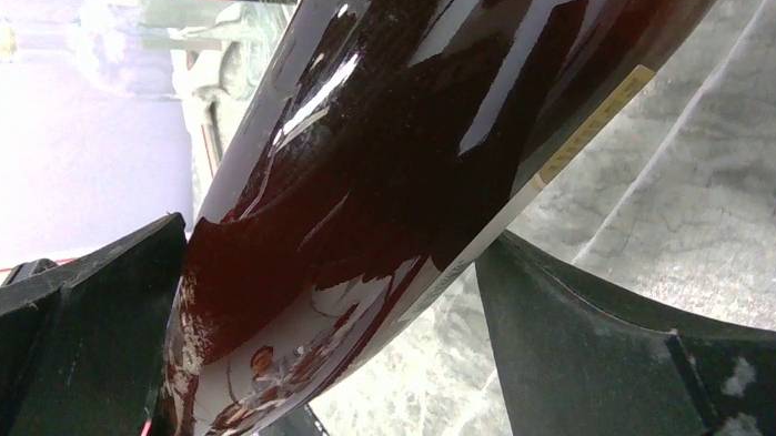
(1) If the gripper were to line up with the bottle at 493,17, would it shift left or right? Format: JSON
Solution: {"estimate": "right"}
